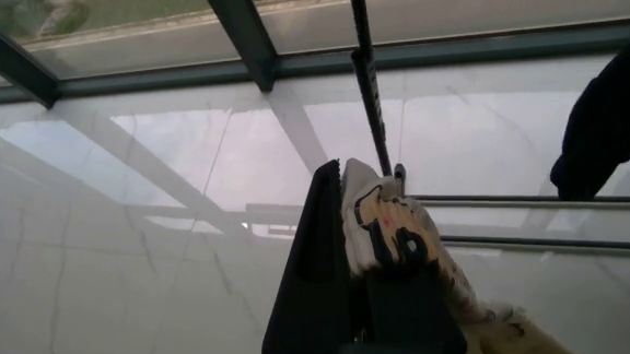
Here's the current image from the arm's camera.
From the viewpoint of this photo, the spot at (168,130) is 1.7 m away.
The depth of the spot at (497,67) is 1.4 m.
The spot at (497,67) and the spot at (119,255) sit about 1.7 m from each other.
